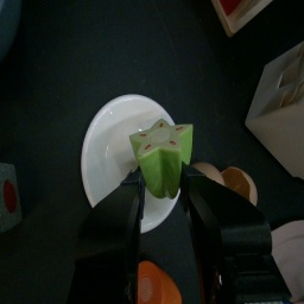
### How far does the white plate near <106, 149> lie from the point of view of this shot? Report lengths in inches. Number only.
7.2

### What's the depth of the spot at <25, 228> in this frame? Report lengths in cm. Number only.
16.1

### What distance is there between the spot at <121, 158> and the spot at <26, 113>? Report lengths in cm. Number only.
9.3

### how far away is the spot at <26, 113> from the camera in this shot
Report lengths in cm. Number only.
17.2

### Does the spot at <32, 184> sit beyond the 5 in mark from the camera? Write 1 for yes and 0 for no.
1

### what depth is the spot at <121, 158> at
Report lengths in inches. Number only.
7.4

